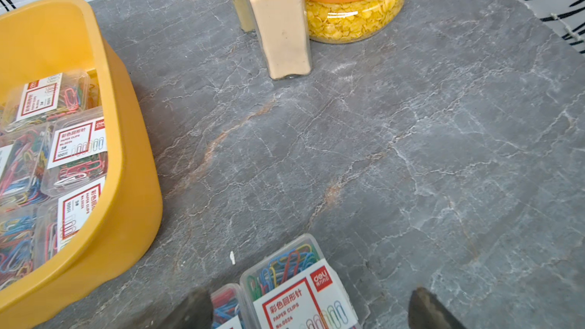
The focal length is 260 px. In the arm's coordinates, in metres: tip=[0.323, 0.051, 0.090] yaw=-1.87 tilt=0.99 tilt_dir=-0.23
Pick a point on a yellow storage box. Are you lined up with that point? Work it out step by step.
Yellow storage box: pixel (44, 39)
Going straight down, the gripper lands at: (321, 306)
Error right in the picture ≈ -0.254 m
Error up in the picture ≈ 0.201 m
Picture right, in the arm's axes = (cos(yaw), sin(yaw)) = (cos(-1.87), sin(-1.87)) = (-0.295, -0.956)
Picture up, in the arm's axes = (-sin(yaw), cos(yaw)) = (0.956, -0.295)
Move = error right × picture right + error up × picture up = -0.254 × (-0.295, -0.956) + 0.201 × (0.956, -0.295) = (0.267, 0.184) m
Goal = tip + move = (0.323, 0.051) + (0.267, 0.184) = (0.590, 0.235) m
Length of the move = √(0.267² + 0.184²) = 0.324 m
Lined up (within 0.02 m)? 0.324 ≥ 0.02, so no
